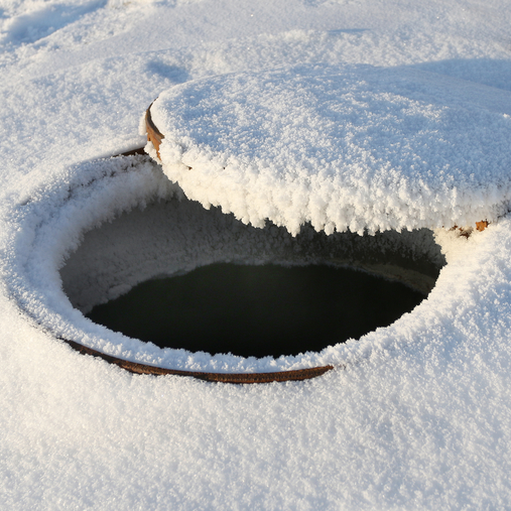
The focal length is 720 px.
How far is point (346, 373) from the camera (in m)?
1.029
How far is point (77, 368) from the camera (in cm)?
106.0
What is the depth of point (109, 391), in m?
1.036
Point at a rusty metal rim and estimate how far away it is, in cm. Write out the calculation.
Pixel: (201, 374)
Opposite edges: (57, 338), (330, 370)
Apparent size = sqrt((330 - 57)**2 + (370 - 338)**2) = 275 px
True size ~ 39.0 cm
Depth = focal length * true size / apparent size = 720 * 39.0 / 275 = 102.1 cm
